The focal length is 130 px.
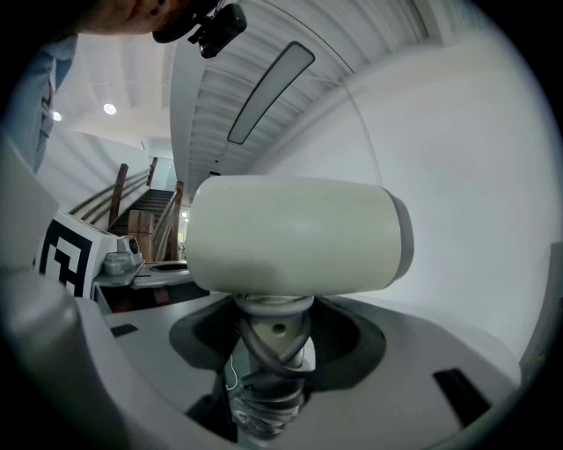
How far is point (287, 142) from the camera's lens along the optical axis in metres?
1.496

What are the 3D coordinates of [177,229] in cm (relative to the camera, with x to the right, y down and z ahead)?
(-211.5, 8.9, 229.4)

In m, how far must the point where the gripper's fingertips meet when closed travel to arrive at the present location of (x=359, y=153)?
1.046

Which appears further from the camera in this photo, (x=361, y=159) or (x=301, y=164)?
(x=301, y=164)

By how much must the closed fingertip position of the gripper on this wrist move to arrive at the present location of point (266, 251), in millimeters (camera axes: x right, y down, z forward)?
(1, -42, -52)

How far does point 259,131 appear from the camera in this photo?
1.600 metres

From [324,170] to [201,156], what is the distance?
7.058 ft

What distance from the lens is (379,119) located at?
0.647 metres

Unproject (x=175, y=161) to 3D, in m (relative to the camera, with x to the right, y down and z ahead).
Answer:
(-1.720, -1.042, 1.695)

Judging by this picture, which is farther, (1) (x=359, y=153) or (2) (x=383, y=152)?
(1) (x=359, y=153)

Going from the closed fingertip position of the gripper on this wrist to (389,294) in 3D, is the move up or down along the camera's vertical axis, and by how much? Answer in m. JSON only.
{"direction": "down", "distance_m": 0.343}

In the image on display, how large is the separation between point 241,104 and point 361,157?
4.513 feet

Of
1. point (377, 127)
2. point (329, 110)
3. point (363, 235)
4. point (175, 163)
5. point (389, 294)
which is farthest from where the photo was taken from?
point (175, 163)

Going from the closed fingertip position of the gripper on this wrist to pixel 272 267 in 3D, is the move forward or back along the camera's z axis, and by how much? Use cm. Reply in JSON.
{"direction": "back", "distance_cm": 5.1}

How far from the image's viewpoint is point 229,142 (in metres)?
1.773

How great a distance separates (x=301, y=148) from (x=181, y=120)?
137.5cm

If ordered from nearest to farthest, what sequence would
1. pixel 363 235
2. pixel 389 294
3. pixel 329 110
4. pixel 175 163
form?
pixel 363 235
pixel 389 294
pixel 329 110
pixel 175 163

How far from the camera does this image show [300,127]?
51.48 inches

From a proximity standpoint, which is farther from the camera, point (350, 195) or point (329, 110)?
point (329, 110)

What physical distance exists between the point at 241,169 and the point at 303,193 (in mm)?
2903

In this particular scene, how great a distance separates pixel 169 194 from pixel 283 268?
4891 mm

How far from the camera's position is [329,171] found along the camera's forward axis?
100.2 centimetres

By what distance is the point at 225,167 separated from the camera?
2.467 meters

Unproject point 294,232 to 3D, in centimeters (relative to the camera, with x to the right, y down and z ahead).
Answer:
(0.5, 0.3, 5.5)

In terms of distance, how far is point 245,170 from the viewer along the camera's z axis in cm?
259.4

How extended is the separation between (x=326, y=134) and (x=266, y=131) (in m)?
0.977

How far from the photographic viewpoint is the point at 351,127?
0.828 metres
